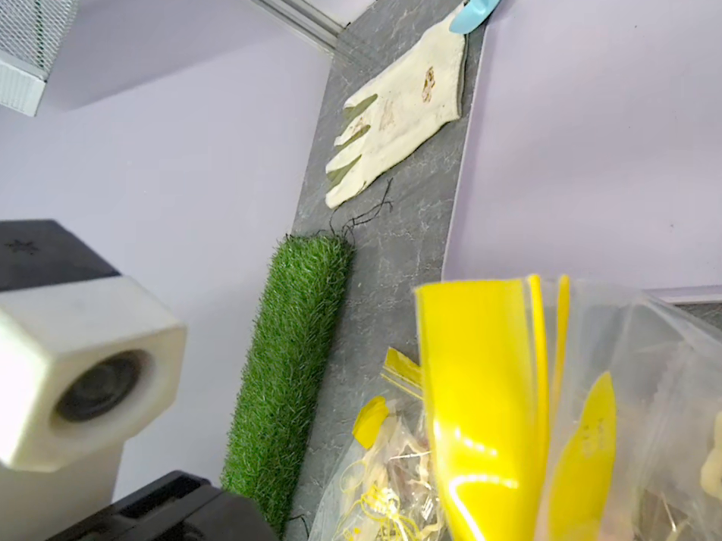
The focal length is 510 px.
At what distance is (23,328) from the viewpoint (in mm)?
114

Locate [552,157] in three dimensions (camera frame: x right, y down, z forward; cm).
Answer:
(13.8, -7.6, 34.9)

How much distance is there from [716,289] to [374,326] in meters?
0.336

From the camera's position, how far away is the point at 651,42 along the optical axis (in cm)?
29.9

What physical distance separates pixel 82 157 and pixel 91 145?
18mm

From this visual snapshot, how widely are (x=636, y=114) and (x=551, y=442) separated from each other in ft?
0.922

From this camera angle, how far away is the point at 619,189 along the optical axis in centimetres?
28.9

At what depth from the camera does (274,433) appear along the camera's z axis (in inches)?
21.84

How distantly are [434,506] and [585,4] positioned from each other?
1.157 ft

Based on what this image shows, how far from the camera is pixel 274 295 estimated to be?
0.655 metres

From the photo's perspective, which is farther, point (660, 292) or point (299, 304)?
point (299, 304)

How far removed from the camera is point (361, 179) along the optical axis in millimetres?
613

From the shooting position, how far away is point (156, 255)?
2.518ft

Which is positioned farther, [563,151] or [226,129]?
[226,129]

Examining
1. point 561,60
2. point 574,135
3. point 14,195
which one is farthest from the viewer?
point 14,195

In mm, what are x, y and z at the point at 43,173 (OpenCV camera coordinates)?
(-349, -99, 732)

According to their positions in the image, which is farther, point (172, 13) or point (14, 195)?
point (172, 13)

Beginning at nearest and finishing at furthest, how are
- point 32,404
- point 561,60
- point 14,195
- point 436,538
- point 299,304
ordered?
point 32,404, point 436,538, point 561,60, point 299,304, point 14,195

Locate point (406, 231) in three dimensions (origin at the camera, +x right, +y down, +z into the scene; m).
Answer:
(0.049, -0.035, 0.508)

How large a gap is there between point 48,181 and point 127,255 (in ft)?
0.348

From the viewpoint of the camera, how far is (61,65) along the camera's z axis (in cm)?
75.4

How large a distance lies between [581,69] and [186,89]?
0.598 meters

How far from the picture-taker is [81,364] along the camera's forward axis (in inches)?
4.51
